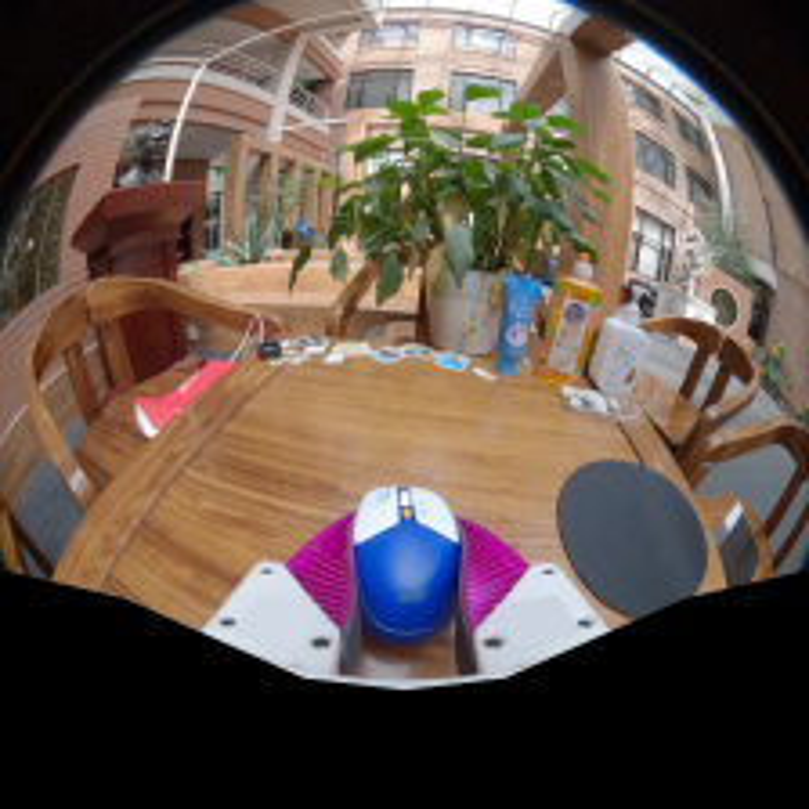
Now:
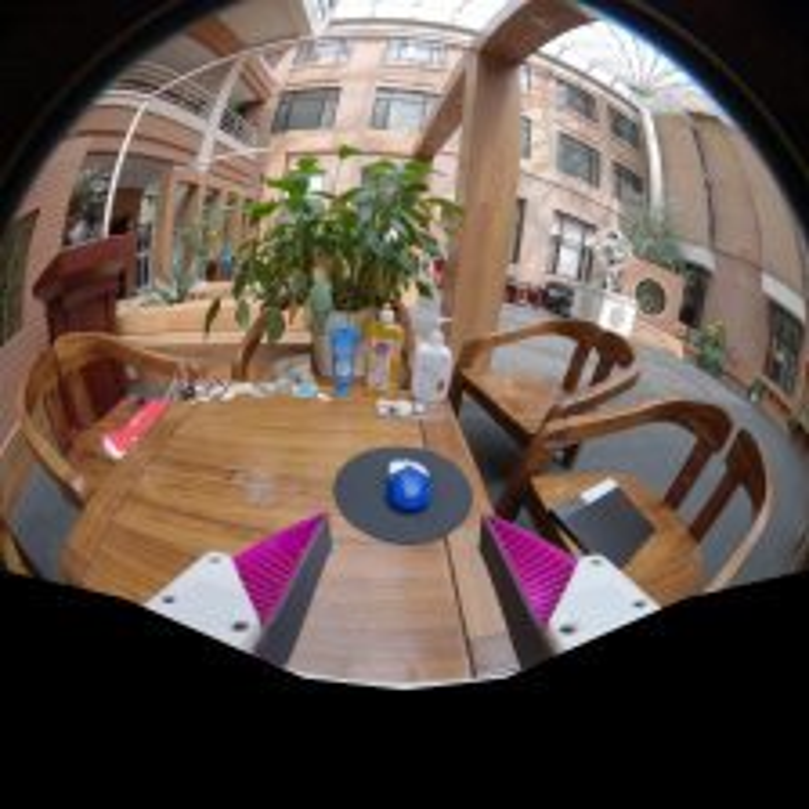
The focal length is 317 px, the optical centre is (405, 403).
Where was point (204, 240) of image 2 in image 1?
[279, 208]
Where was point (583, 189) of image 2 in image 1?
[660, 189]
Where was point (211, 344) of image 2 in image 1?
[292, 306]
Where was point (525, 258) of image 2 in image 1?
hidden
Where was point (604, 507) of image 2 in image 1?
[739, 535]
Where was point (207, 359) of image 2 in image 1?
[285, 322]
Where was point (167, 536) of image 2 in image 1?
hidden
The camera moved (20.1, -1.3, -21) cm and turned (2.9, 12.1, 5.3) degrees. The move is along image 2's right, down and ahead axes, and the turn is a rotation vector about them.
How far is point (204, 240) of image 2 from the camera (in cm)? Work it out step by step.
In image 1: (279, 208)
Lens distortion: too large to triangulate
Depth by eye ≈ 446.9 cm
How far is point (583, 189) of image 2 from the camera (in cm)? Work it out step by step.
In image 1: (660, 189)
Lens distortion: too large to triangulate
Depth by eye ≈ 511.0 cm
